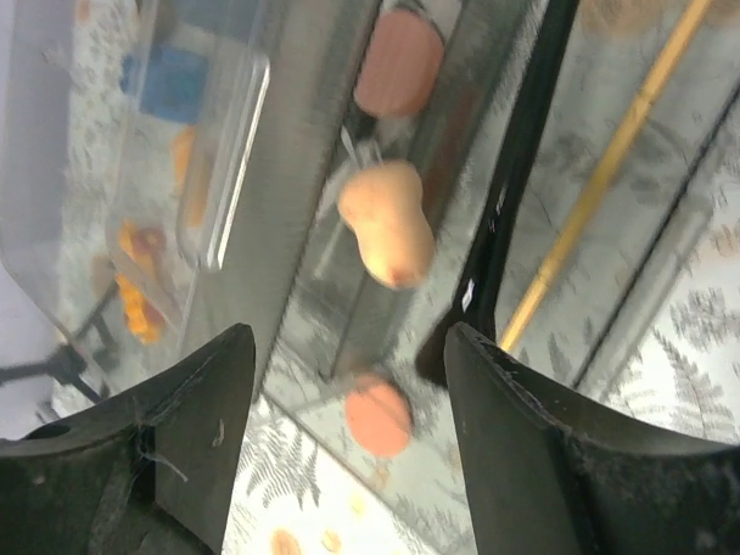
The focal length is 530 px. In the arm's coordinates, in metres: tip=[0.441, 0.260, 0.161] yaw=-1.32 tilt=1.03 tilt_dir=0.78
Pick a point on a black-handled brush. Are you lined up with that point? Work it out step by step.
Black-handled brush: at (474, 302)
Spot straight below the gripper: (493, 305)
Offset right in the image: about -0.006 m
Offset up in the image: about 0.001 m
Image right, in the arm's axes = (cos(yaw), sin(yaw)) = (cos(-1.32), sin(-1.32)) = (0.248, -0.969)
Image up, in the arm's axes = (-sin(yaw), cos(yaw)) = (0.969, 0.248)
Move = offset right * image right + offset up * image up = -0.006 * (0.248, -0.969) + 0.001 * (0.969, 0.248) = (-0.001, 0.006) m
Target = tip + move = (0.441, 0.260) + (-0.001, 0.006) = (0.440, 0.266) m
Length of the move = sqrt((-0.001)^2 + 0.006^2) = 0.006 m
Lined up (within 0.02 m)? 0.006 < 0.02, so yes
